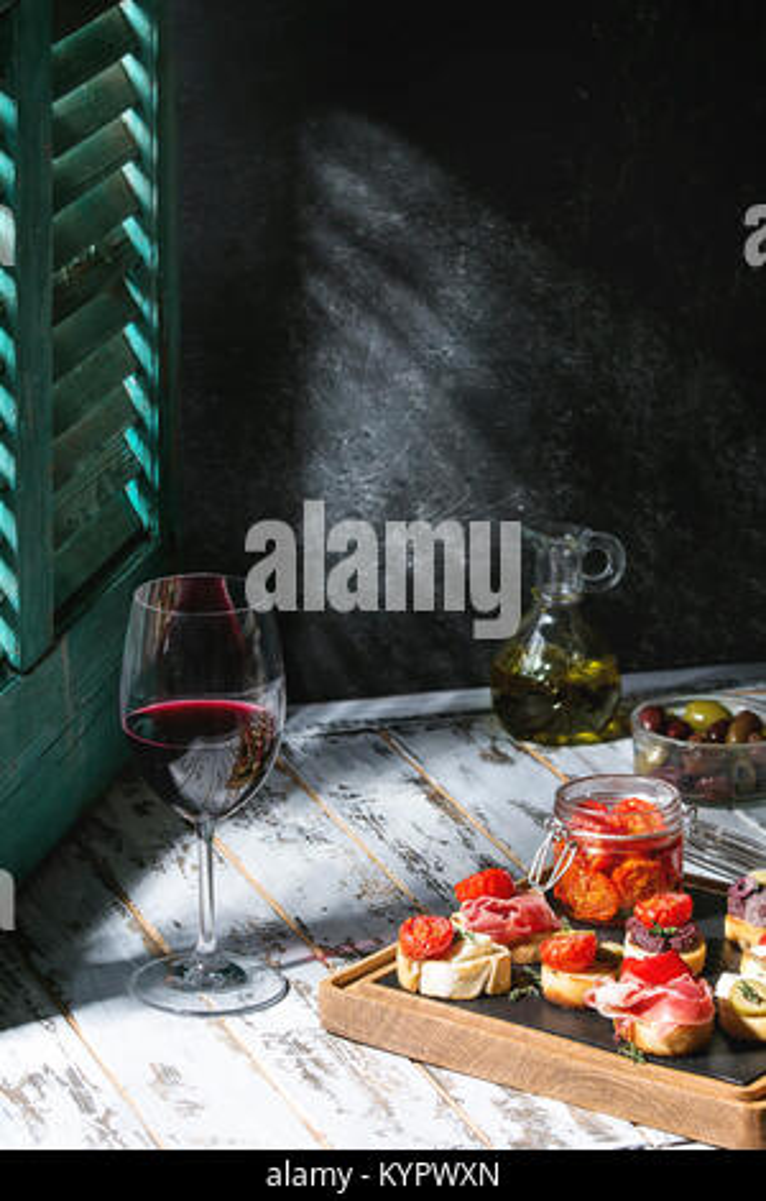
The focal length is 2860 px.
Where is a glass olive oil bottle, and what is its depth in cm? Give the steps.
Pixel: (560, 645)
Edges: (547, 744), (575, 527)
Apparent size = √((575 − 547)² + (744 − 527)²) = 219 px
Real size ≈ 14.0 cm
Distance = focal length × real size / apparent size = 2860 × 14.0 / 219 = 182.8 cm
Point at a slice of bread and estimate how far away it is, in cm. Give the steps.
Pixel: (458, 972)
Edges: (399, 977), (511, 967)
Apparent size = √((511 − 399)² + (977 − 967)²) = 112 px
Real size ≈ 5.4 cm
Distance = focal length × real size / apparent size = 2860 × 5.4 / 112 = 137.9 cm
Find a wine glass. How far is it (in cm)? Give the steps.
Pixel: (202, 755)
Edges: (197, 576), (213, 1015)
Apparent size = √((213 − 197)² + (1015 − 576)²) = 439 px
Real size ≈ 21.3 cm
Distance = focal length × real size / apparent size = 2860 × 21.3 / 439 = 138.8 cm
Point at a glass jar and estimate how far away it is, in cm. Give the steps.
Pixel: (619, 844)
Edges: (591, 921), (642, 778)
Apparent size = √((642 − 591)² + (921 − 778)²) = 152 px
Real size ≈ 7.9 cm
Distance = focal length × real size / apparent size = 2860 × 7.9 / 152 = 148.6 cm
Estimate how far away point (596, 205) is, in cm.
190.5
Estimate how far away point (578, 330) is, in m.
1.920
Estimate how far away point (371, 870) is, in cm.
159.6
